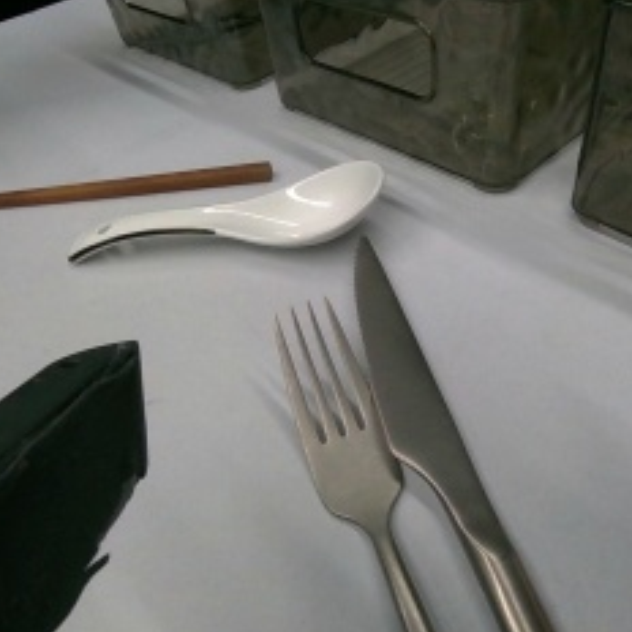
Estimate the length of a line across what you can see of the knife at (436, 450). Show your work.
Actual size ≈ 1.6 cm
Endpoints: (409, 464), (460, 440)
Size in the image = √((460 - 409)² + (464 - 440)²) = 56 px
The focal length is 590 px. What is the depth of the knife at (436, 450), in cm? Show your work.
Depth = focal length × actual size / size in the image = 590 × 1.6 / 56 = 16.9 cm
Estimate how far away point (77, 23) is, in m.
0.465
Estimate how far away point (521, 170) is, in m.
0.239
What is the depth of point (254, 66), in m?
0.334
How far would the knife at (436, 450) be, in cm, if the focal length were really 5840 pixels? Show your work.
Depth = focal length × actual size / size in the image = 5840 × 1.6 / 56 = 166.9 cm
